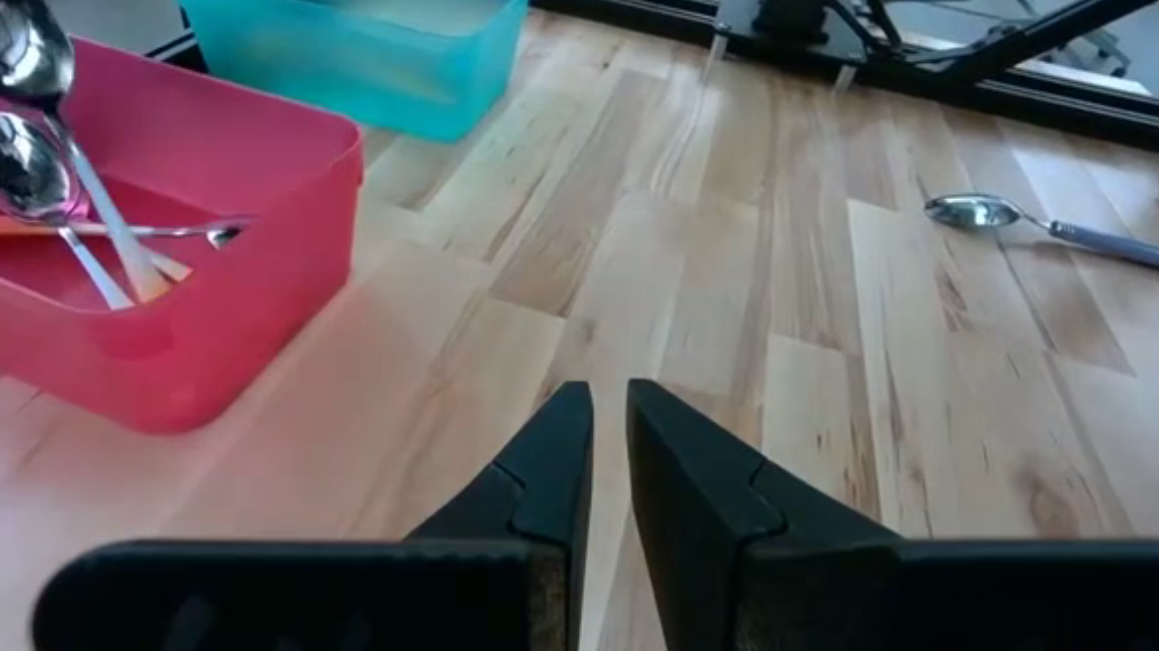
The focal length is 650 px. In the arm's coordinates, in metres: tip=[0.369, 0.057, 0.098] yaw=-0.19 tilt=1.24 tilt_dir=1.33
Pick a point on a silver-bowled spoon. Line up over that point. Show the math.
Silver-bowled spoon: pixel (959, 211)
Where the gripper would land: below the picture
Gap right in the picture ≈ 0.251 m
Gap up in the picture ≈ 0.265 m
Picture right, in the arm's axes = (cos(yaw), sin(yaw)) = (cos(-0.19), sin(-0.19)) = (0.982, -0.189)
Picture up, in the arm's axes = (-sin(yaw), cos(yaw)) = (0.189, 0.982)
Move = gap right * picture right + gap up * picture up = 0.251 * (0.982, -0.189) + 0.265 * (0.189, 0.982) = (0.297, 0.213) m
Target = tip + move = (0.369, 0.057) + (0.297, 0.213) = (0.666, 0.270) m
Length of the move = sqrt(0.297^2 + 0.213^2) = 0.365 m
Already lined up (within 0.02 m)? 0.365 >= 0.02, so no
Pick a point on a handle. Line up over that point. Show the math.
Handle: pixel (1114, 245)
Where the gripper would land: below the picture
Gap right in the picture ≈ 0.343 m
Gap up in the picture ≈ 0.246 m
Picture right, in the arm's axes = (cos(yaw), sin(yaw)) = (cos(-0.19), sin(-0.19)) = (0.982, -0.189)
Picture up, in the arm's axes = (-sin(yaw), cos(yaw)) = (0.189, 0.982)
Move = gap right * picture right + gap up * picture up = 0.343 * (0.982, -0.189) + 0.246 * (0.189, 0.982) = (0.383, 0.177) m
Target = tip + move = (0.369, 0.057) + (0.383, 0.177) = (0.752, 0.234) m
Length of the move = sqrt(0.383^2 + 0.177^2) = 0.422 m
Already lined up (within 0.02 m)? 0.422 >= 0.02, so no
